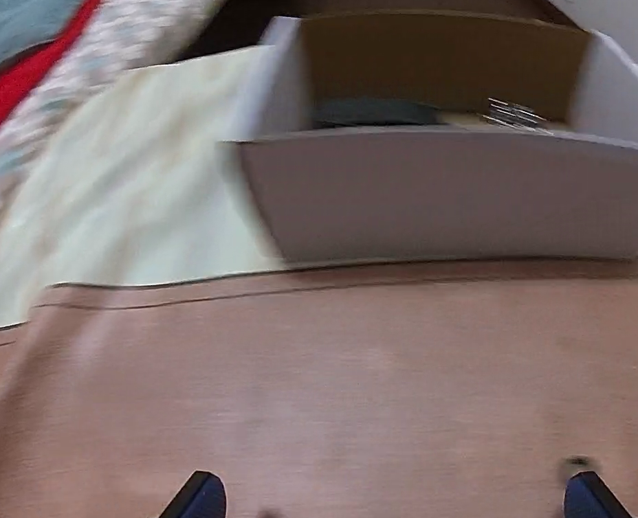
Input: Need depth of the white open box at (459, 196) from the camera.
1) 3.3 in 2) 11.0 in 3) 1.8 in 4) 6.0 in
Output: 4
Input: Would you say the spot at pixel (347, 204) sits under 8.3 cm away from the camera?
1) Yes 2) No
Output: 2
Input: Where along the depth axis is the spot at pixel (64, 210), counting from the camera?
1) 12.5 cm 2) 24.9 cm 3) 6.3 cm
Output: 2
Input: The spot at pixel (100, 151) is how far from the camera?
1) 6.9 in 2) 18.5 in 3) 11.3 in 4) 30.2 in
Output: 3
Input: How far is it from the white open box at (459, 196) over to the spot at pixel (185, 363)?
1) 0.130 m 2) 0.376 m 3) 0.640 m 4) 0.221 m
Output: 1
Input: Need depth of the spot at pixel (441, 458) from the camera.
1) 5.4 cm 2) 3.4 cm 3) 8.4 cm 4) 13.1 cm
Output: 4
